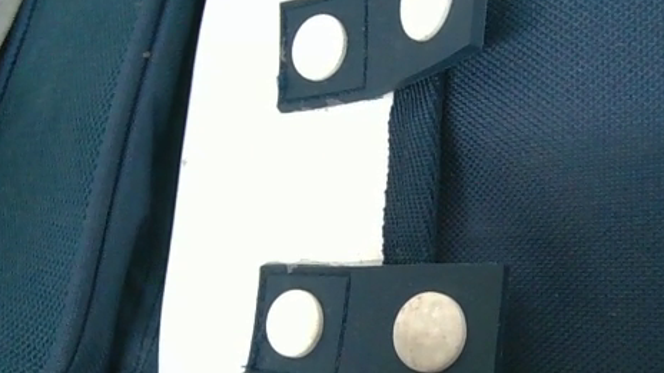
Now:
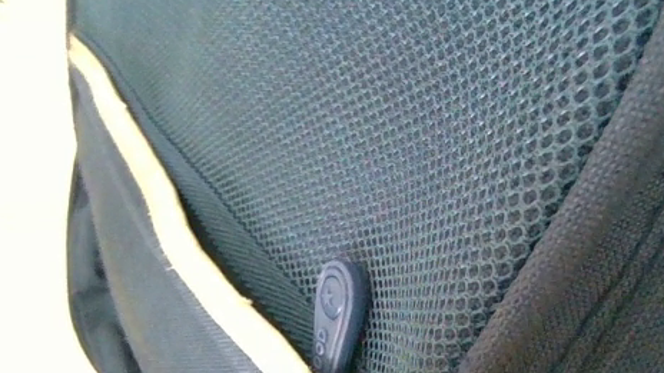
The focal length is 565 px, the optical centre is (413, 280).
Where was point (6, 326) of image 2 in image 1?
out of view
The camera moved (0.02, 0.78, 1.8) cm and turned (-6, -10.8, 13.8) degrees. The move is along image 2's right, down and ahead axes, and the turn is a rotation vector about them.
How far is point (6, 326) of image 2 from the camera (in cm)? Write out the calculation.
In image 1: out of view, so can't triangulate
Depth ≈ 60.0 cm
